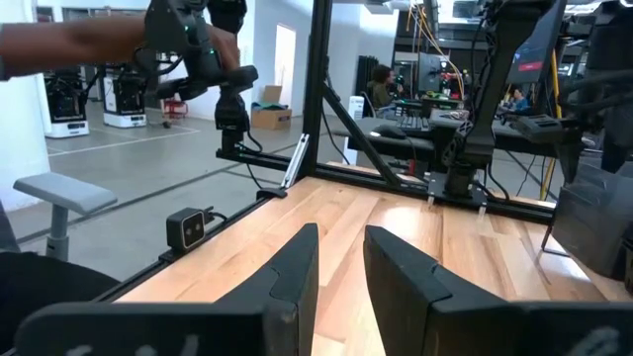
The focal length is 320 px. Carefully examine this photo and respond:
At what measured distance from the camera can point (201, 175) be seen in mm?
3315

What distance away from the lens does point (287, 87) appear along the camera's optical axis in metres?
5.951

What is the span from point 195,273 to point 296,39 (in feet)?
20.038

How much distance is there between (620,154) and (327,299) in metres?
0.424

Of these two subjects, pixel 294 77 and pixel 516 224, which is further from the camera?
pixel 294 77

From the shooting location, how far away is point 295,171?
778 mm

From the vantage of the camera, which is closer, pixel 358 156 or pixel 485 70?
pixel 485 70

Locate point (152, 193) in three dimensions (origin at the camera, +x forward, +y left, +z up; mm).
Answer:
(2765, 1411, -119)

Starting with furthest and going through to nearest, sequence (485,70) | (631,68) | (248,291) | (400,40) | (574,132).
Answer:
(400,40) > (485,70) > (574,132) > (631,68) > (248,291)

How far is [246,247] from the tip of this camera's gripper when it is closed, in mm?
387

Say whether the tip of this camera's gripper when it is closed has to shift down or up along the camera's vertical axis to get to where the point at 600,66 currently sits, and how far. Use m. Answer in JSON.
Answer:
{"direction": "up", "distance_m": 0.154}

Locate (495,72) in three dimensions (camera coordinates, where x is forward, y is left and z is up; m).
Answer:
(0.605, -0.342, 0.204)

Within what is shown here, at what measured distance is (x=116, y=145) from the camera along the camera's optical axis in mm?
3983

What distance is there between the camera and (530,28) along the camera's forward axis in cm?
57.0

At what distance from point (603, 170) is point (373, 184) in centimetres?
44.0

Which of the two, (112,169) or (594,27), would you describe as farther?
(112,169)

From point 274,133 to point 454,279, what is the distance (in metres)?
5.146

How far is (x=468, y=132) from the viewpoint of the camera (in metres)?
0.659

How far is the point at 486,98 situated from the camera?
625 mm

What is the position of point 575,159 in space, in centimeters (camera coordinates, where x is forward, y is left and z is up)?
(43.6, -35.8, 2.7)

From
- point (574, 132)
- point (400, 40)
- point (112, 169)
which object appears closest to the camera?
point (574, 132)

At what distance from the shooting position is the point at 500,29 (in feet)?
1.882

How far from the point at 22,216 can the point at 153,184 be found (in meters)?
0.955

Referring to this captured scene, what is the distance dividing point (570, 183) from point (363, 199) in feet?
1.205

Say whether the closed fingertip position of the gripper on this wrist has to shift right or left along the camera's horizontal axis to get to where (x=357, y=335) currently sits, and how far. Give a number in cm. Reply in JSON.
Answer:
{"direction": "right", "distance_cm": 3.2}

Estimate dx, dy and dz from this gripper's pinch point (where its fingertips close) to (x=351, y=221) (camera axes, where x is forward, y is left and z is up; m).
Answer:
(0.489, -0.057, -0.059)

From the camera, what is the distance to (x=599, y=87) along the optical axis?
15.28 inches
